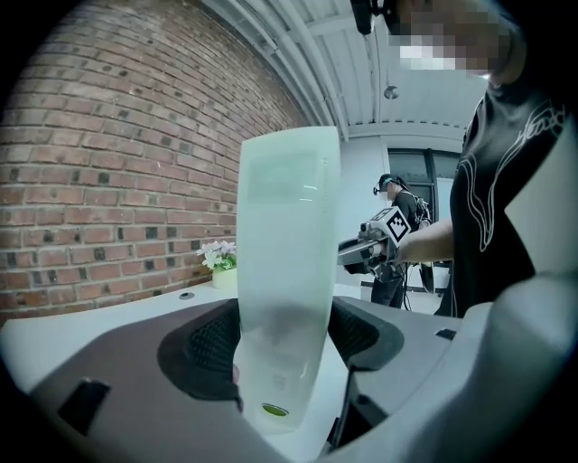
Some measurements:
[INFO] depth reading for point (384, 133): 1.811 metres.
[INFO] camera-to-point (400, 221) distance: 0.242 metres.
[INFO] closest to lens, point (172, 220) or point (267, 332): Point (267, 332).
